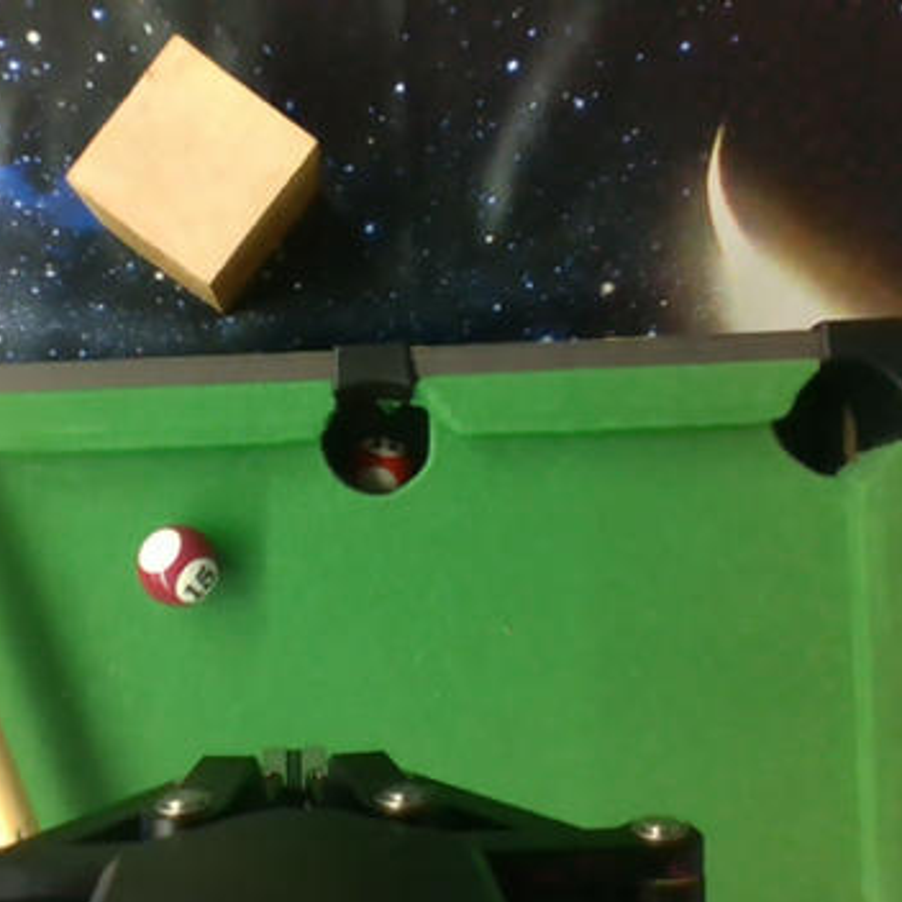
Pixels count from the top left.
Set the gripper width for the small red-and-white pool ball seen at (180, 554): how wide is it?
2.3 centimeters
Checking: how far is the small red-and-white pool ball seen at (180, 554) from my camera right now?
34.0 centimeters
